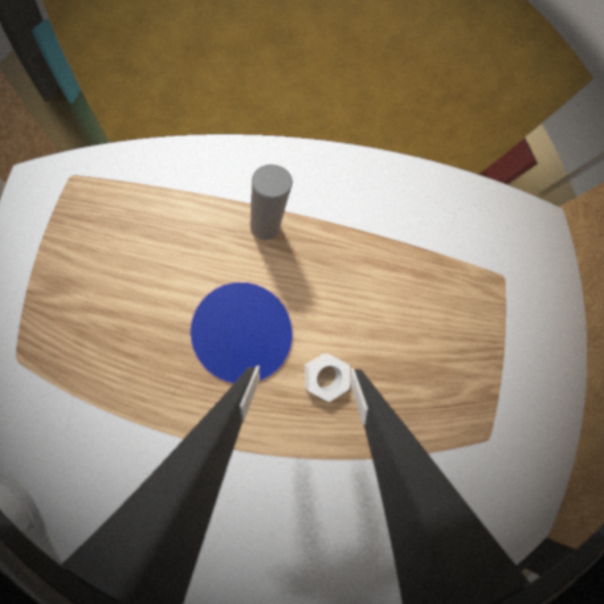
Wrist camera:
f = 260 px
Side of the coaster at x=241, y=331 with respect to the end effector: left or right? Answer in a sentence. Horizontally, the coaster at x=241, y=331 is offset from the gripper to the left.
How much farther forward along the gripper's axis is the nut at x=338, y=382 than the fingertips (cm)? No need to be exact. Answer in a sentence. Ignoring sideways offset, the nut at x=338, y=382 is ahead of the fingertips along the gripper's axis by 10 cm.
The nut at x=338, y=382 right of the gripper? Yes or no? yes
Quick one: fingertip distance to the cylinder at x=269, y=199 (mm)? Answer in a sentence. The gap between the jaw tips and the cylinder at x=269, y=199 is about 121 mm.
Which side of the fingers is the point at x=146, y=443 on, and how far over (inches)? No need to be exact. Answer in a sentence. The lateral offset of the point at x=146, y=443 from the gripper fingertips is 6 in left.
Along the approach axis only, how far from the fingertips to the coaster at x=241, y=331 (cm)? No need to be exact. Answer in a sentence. To be level with the coaster at x=241, y=331, the gripper must still advance 11 cm.
